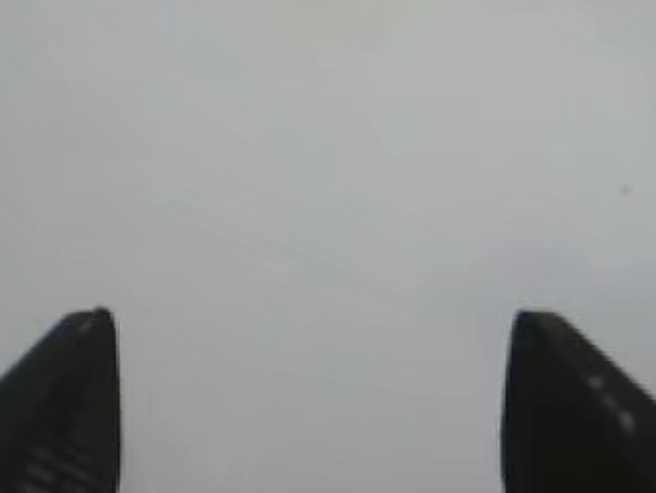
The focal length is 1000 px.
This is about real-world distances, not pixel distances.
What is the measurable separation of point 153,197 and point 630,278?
0.180 m

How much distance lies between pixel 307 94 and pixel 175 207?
0.074 meters

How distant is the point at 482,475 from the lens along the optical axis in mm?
340

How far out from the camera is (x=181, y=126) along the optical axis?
0.399 meters

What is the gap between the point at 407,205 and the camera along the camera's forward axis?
384mm

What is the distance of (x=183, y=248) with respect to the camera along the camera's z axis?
1.228ft

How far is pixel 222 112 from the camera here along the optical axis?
40.2 cm

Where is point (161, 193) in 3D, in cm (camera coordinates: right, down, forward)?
(-6.4, -2.0, 38.5)

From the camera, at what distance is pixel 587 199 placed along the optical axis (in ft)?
1.272

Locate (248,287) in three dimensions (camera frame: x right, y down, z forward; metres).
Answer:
(-0.029, 0.015, 0.368)

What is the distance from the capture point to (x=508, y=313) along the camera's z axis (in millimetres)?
366

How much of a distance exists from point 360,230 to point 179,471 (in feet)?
0.354

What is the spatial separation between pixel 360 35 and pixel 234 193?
94 mm

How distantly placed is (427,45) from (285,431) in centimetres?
17.4

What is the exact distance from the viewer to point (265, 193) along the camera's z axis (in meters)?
0.386

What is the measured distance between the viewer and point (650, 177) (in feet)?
1.290

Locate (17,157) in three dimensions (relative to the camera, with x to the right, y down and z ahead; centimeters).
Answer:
(-12.3, -3.5, 39.1)

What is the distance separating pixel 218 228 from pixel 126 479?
0.312 ft
